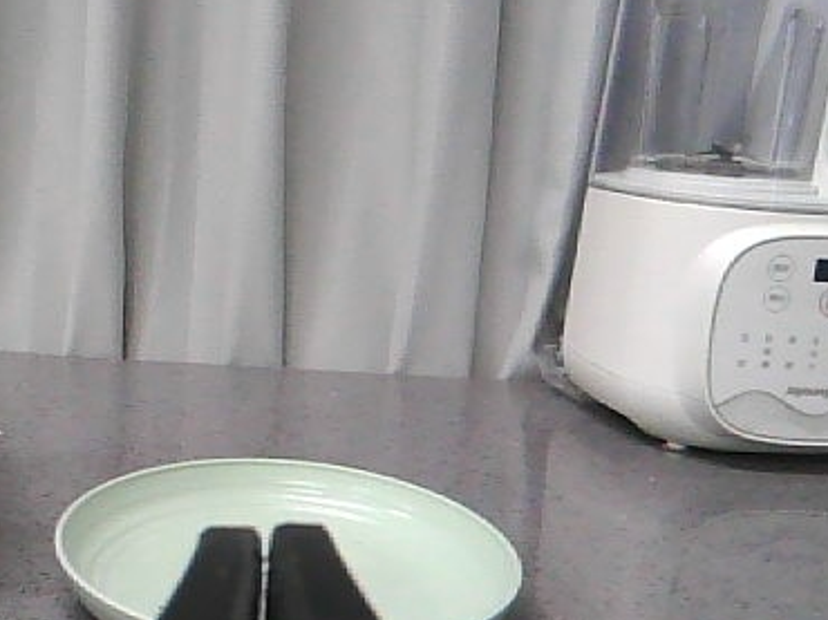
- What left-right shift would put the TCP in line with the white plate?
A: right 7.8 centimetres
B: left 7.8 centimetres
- A
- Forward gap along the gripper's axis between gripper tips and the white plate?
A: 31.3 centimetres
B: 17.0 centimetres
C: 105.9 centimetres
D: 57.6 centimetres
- A
